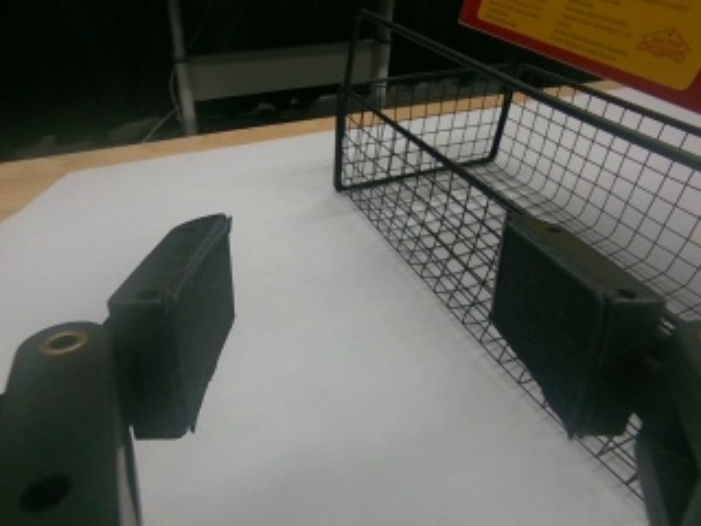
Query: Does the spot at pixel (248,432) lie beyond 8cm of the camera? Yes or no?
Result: Yes
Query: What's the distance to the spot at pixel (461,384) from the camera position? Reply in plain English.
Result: From where the picture was taken, the spot at pixel (461,384) is about 22cm away.
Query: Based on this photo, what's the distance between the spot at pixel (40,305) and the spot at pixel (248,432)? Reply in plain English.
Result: The Euclidean distance from the spot at pixel (40,305) to the spot at pixel (248,432) measures 14cm.
